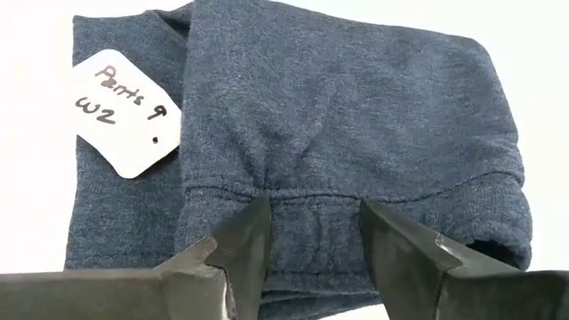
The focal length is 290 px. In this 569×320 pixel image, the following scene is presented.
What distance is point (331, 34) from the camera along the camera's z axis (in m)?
0.170

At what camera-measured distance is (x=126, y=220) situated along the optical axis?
0.378 feet

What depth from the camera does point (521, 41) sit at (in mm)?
242

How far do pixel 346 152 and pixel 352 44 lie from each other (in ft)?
0.247

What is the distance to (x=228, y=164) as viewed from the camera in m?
0.118

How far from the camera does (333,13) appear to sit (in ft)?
0.644

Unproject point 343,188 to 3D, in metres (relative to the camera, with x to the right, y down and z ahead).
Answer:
(0.025, 0.011, 0.125)

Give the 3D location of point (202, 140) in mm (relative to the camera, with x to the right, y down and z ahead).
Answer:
(-35, -10, 119)

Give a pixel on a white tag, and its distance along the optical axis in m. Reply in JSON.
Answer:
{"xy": [124, 111], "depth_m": 0.131}

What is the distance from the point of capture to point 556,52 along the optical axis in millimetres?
247

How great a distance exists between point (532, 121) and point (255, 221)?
0.222 metres

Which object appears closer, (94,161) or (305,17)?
(94,161)

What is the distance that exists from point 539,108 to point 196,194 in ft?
0.814

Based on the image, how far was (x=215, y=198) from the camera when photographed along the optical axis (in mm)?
110

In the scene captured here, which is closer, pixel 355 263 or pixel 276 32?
pixel 355 263

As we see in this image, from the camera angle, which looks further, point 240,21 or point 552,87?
point 552,87

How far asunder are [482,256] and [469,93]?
0.131 meters

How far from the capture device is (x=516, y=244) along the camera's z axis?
0.107 metres
